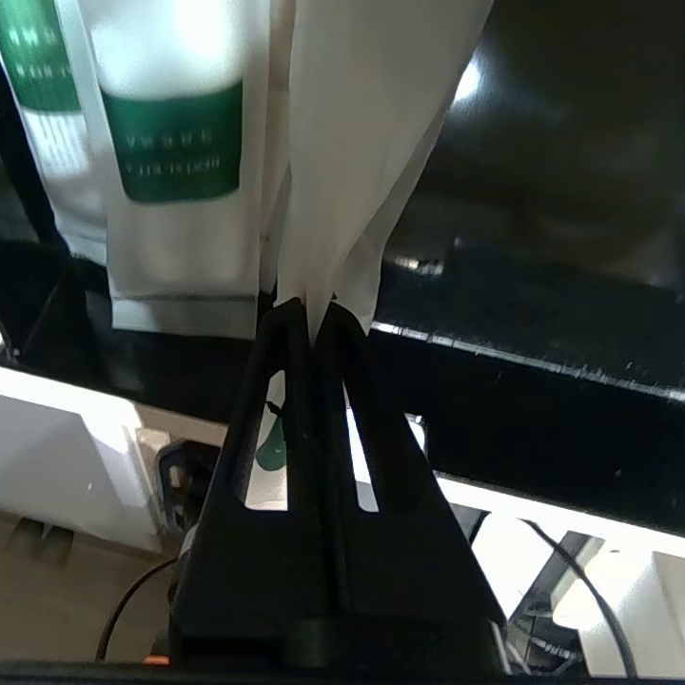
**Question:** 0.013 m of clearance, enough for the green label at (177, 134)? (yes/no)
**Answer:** no

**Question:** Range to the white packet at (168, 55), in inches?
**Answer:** Maybe 4.1 in.

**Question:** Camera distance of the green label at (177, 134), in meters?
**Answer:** It's 0.117 m away.

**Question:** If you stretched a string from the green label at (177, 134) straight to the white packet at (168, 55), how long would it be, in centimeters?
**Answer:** My estimate is 1.6 cm.

